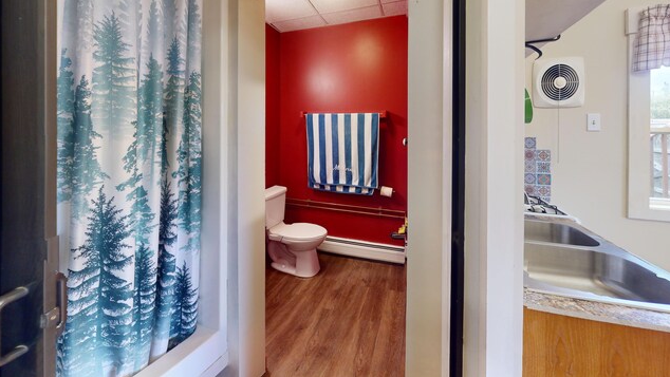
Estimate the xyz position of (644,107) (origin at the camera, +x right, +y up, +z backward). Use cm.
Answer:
(187, 49, -157)

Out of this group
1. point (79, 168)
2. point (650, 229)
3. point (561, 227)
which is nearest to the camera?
point (79, 168)

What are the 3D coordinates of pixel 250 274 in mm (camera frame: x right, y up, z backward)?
(-411, -419, -1272)

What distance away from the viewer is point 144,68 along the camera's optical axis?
0.93 metres

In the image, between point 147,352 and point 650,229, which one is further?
point 650,229

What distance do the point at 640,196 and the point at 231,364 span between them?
252cm

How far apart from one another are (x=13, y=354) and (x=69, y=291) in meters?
0.39

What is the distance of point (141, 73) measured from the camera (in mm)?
925

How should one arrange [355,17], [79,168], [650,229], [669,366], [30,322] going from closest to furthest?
[30,322] < [669,366] < [79,168] < [650,229] < [355,17]

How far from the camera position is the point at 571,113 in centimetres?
170

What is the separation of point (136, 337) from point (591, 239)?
5.85 feet

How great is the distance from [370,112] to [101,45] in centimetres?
213

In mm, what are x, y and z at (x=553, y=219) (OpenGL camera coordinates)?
(1041, -147, -1237)

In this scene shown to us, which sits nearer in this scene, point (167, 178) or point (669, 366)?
point (669, 366)

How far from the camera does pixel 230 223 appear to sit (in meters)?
1.20

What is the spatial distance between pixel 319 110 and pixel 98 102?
2151 millimetres

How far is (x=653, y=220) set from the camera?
1.59 m

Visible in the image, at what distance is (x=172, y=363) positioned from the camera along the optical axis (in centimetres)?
99

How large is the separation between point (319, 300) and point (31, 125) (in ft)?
6.18

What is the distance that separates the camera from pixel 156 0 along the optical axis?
3.13 ft

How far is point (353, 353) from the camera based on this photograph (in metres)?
1.50

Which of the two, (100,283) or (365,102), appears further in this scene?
(365,102)

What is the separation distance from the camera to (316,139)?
275cm
